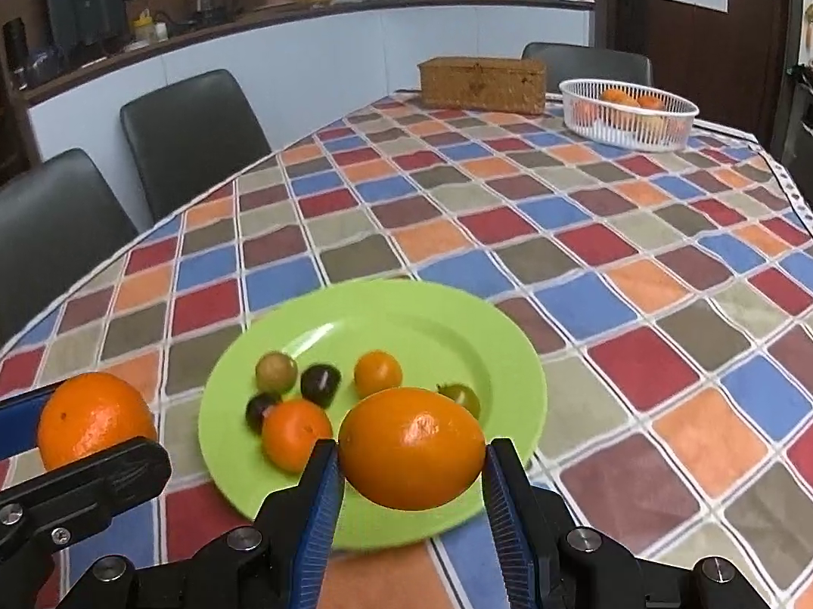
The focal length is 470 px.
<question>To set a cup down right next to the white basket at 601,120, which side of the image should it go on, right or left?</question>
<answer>right</answer>
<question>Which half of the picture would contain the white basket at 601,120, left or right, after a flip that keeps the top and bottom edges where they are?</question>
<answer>left</answer>
